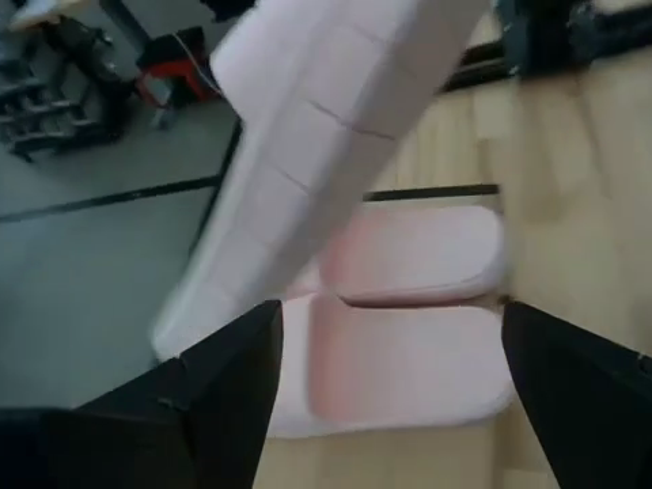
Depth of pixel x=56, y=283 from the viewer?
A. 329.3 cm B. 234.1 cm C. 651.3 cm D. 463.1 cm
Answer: B.
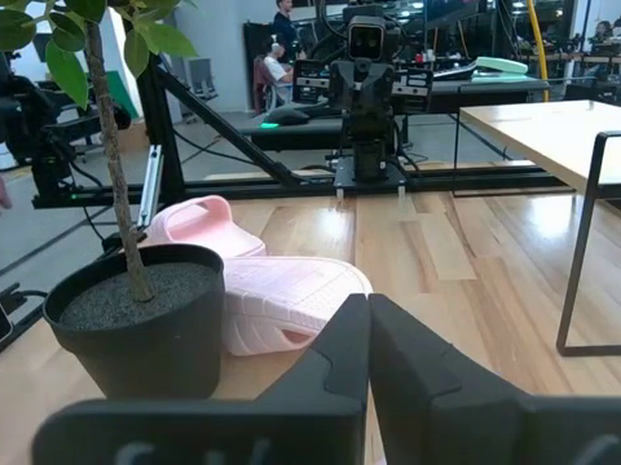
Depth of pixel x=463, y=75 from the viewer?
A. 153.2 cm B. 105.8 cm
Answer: B.
